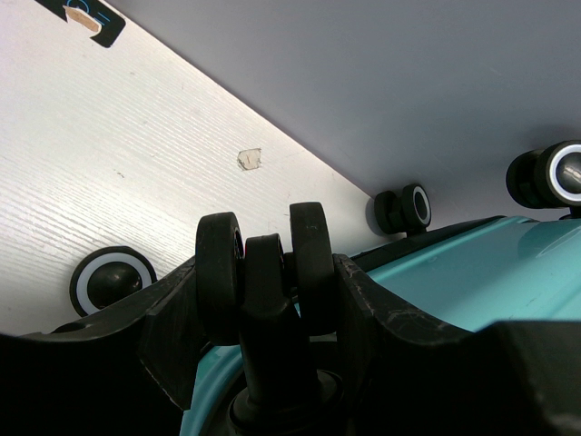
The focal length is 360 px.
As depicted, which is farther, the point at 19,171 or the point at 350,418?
the point at 19,171

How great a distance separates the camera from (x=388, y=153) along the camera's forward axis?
367 mm

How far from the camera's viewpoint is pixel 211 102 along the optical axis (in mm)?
340

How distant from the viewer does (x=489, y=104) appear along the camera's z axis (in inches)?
10.53

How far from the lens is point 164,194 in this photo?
1.002ft

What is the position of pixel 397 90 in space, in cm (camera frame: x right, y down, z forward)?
(9.2, -10.6, 28.6)

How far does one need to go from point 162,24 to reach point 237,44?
0.07 meters

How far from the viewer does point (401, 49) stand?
0.821 ft

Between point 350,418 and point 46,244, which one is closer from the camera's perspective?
point 350,418

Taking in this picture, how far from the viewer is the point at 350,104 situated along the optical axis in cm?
32.0

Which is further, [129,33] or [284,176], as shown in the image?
[284,176]

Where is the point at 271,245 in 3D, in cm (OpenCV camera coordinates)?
(-0.4, 0.9, 13.2)

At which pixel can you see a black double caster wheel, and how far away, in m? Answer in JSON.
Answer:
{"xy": [263, 272], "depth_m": 0.124}

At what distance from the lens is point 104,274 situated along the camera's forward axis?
258 mm

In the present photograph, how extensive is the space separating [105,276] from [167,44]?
8.33 inches

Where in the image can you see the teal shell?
(472, 272)

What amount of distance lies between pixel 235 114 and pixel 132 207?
13.7 cm

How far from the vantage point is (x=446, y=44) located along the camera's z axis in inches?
9.26

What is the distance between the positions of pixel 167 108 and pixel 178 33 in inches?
2.53
